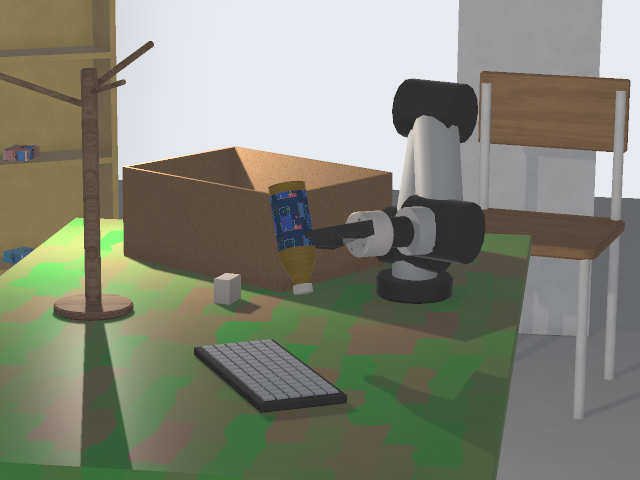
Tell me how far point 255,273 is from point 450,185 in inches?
16.13

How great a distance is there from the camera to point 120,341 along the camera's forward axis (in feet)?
9.62

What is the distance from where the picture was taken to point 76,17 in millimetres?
5277

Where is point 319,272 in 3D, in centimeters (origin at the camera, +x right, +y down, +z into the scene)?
(-0.1, 5.7, 330.9)

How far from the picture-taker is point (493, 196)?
5.64 m

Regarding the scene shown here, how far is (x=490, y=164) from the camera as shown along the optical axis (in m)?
5.62

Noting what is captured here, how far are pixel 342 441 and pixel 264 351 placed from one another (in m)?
0.38

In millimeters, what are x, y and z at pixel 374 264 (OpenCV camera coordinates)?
(100, 45, 3424)

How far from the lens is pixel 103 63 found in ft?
17.20

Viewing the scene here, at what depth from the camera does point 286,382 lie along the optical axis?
2.67 meters

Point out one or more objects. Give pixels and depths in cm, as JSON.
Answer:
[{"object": "block", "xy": [227, 288], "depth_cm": 315.0}]

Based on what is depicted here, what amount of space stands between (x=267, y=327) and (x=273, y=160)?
65.8cm

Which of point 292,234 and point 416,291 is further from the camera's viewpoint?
point 416,291

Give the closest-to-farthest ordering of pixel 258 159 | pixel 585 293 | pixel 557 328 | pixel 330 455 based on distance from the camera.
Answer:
1. pixel 330 455
2. pixel 258 159
3. pixel 585 293
4. pixel 557 328

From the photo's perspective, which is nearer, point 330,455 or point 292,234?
point 330,455

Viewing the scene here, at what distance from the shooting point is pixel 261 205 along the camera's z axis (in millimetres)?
3239

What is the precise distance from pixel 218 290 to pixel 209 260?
0.20 meters

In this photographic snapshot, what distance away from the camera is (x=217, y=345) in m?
2.85
